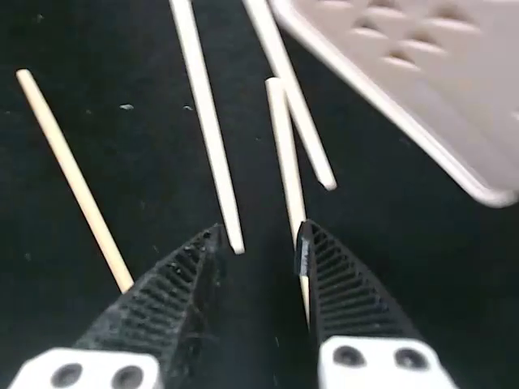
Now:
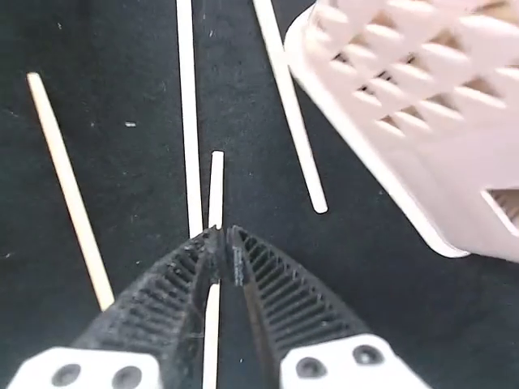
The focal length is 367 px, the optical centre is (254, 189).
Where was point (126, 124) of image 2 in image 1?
[123, 107]
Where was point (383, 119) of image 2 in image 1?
[390, 54]
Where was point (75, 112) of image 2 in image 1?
[69, 103]
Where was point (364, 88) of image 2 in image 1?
[364, 25]
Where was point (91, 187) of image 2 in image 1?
[96, 177]
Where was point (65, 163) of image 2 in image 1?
[67, 156]
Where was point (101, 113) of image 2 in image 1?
[95, 101]
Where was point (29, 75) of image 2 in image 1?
[19, 73]
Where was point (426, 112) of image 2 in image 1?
[434, 31]
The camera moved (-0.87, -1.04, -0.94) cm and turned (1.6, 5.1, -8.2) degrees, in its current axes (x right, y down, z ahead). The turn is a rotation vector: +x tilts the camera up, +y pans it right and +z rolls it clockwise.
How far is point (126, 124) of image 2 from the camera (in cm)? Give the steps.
Match in image 1: (123, 107)
Lens distortion: small
With the camera's turn undone = (123, 107) rotated by (-1.6, -5.1, 8.2) degrees = (99, 94)
Shift in y = 94 - 124 = -30 px
Pixels from centre = 94 - 189 = -95 px
Depth = (focal length * move down - pixels from centre * move ahead) / shift = (367 * (-1.04) - (-95) * (-0.94)) / (-30) = (-381.68 - 89.3) / (-30) = -470.98 / (-30) = 15.7 cm
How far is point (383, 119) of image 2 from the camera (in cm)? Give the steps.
Match in image 1: (390, 54)
Lens distortion: small
With the camera's turn undone = (390, 54) rotated by (-1.6, -5.1, 8.2) degrees = (369, 87)
Shift in y = 87 - 119 = -32 px
Pixels from centre = 87 - 189 = -102 px
Depth = (focal length * move down - pixels from centre * move ahead) / shift = (367 * (-1.04) - (-102) * (-0.94)) / (-32) = (-381.68 - 95.88) / (-32) = -477.56 / (-32) = 14.9 cm
